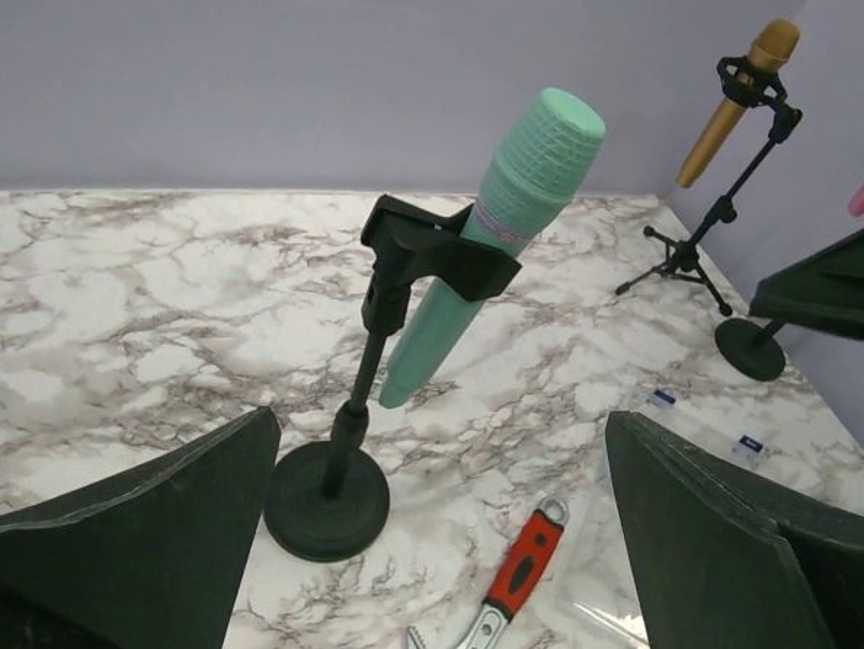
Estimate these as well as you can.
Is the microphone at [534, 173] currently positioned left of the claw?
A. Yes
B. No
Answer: B.
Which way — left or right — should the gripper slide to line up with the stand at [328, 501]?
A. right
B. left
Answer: B.
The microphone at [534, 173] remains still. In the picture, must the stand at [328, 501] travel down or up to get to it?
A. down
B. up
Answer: B.
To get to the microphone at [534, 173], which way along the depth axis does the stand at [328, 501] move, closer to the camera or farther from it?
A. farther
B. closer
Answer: B.
